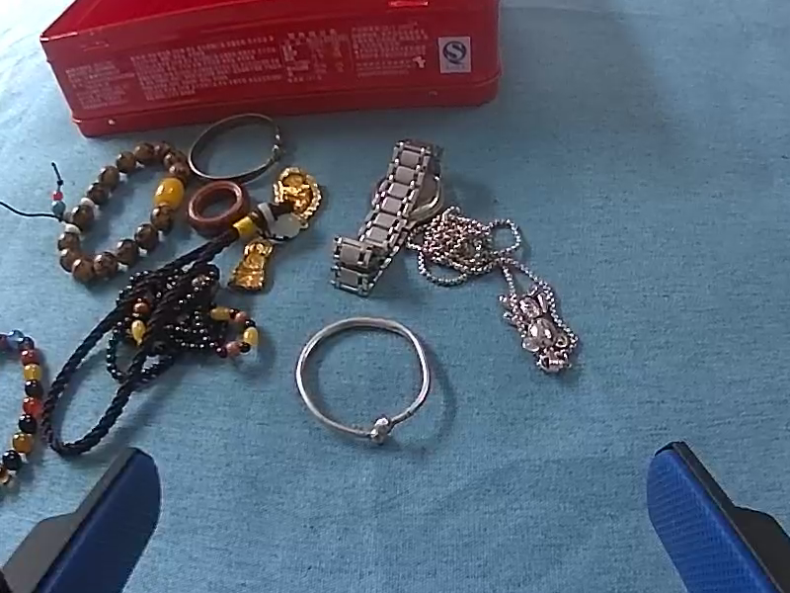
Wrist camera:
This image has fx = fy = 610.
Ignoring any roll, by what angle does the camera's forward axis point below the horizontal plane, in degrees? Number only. 53
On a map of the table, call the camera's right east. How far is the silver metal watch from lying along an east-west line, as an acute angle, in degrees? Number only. 62
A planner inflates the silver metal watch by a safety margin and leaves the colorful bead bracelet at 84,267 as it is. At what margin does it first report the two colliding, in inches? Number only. 3.3
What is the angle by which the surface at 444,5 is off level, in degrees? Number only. 88
